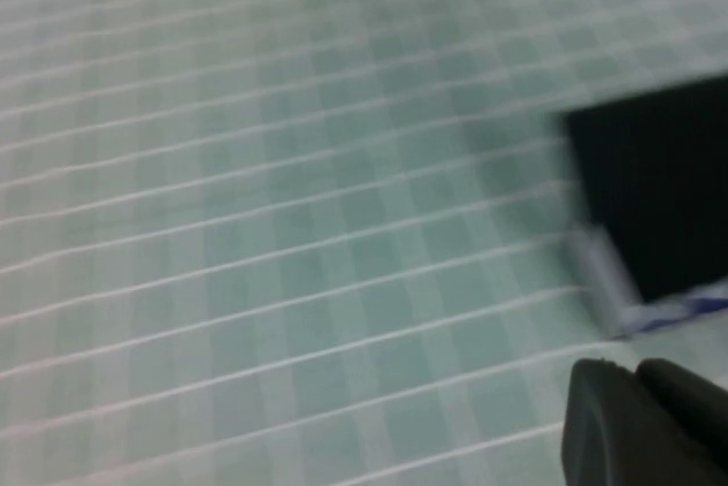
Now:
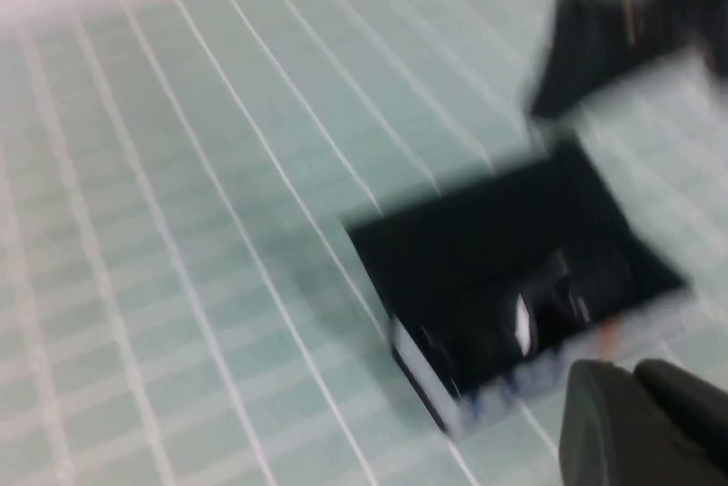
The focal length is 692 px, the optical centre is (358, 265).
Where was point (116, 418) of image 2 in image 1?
[328, 268]
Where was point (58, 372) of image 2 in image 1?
[284, 222]
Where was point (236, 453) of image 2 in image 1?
[425, 316]
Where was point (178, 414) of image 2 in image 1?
[380, 274]
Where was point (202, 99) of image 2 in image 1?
out of view
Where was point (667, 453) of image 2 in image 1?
on the gripper
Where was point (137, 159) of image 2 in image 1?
[371, 48]
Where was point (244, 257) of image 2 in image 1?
[456, 148]
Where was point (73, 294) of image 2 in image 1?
[303, 159]
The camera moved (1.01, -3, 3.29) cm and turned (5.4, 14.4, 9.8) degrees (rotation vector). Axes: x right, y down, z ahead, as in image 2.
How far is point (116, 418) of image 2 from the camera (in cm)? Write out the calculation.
Same point in image 1: (328, 268)
Lens distortion: small
Corrected for the turn = (328, 268) rotated by (-5.4, -14.4, -9.8) degrees = (155, 356)
Parallax in y = 356 - 418 = -62 px
Pixels from centre = 356 - 265 = 91 px
Depth = (focal length * move down - pixels from centre * move ahead) / parallax = (692 * (-3) - 91 * 3.29) / (-62) = (-2076 - 299.39) / (-62) = -2375.39 / (-62) = 38.3 cm
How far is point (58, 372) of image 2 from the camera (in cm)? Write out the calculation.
Same point in image 1: (284, 222)
Lens distortion: small
Corrected for the turn = (284, 222) rotated by (-5.4, -14.4, -9.8) degrees = (99, 316)
Parallax in y = 316 - 372 = -56 px
Pixels from centre = 316 - 265 = 51 px
Depth = (focal length * move down - pixels from centre * move ahead) / parallax = (692 * (-3) - 51 * 3.29) / (-56) = (-2076 - 167.79) / (-56) = -2243.79 / (-56) = 40.1 cm
